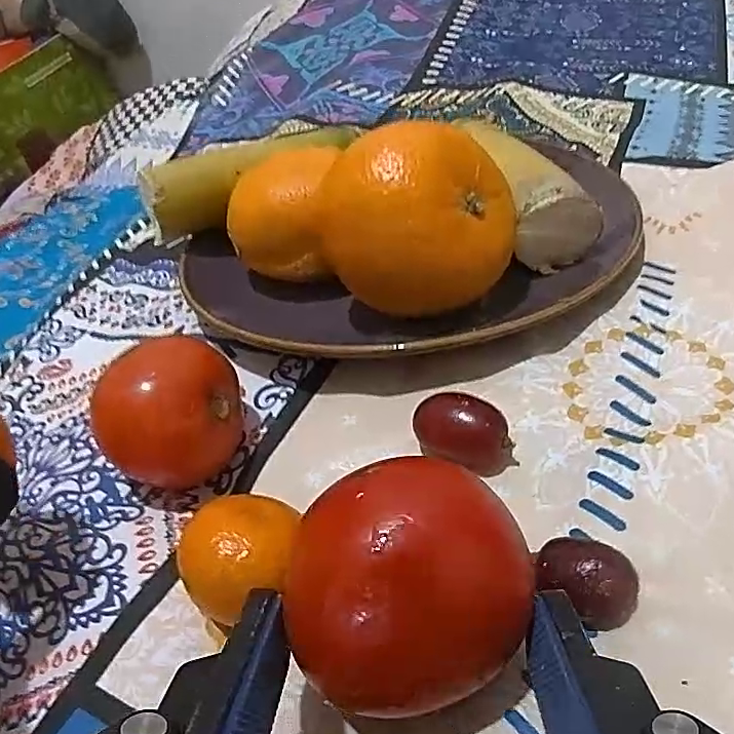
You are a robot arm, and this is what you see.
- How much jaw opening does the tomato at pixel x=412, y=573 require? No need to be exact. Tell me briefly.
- Approximately 5 centimetres.
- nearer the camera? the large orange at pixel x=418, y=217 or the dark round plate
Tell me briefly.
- Looks like the large orange.
